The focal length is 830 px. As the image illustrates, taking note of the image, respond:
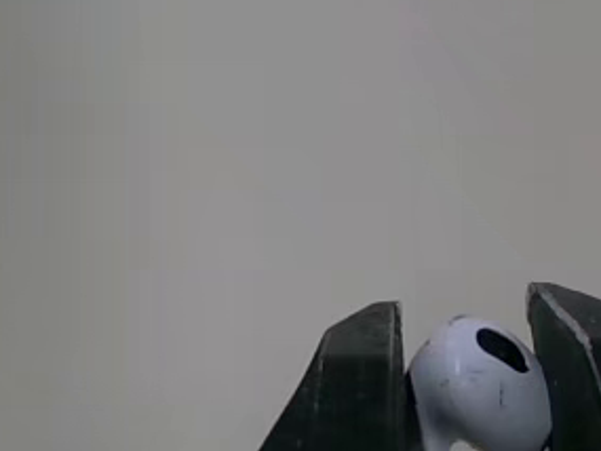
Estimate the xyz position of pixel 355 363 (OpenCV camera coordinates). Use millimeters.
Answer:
(5, 13, 76)

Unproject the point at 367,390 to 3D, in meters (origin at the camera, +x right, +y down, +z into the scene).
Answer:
(0.006, 0.015, 0.073)

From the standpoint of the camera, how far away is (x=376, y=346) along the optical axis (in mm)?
78

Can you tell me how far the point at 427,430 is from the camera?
8.3 cm

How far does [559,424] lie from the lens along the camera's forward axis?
8.0cm

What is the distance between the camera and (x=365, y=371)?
7.5 cm

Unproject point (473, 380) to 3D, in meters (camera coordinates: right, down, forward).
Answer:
(0.018, 0.016, 0.082)

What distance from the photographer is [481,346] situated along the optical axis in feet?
0.278

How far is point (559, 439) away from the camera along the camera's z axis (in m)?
0.079

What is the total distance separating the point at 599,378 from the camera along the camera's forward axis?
0.071 metres

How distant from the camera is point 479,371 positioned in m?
0.082

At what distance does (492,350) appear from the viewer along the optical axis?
0.085 m
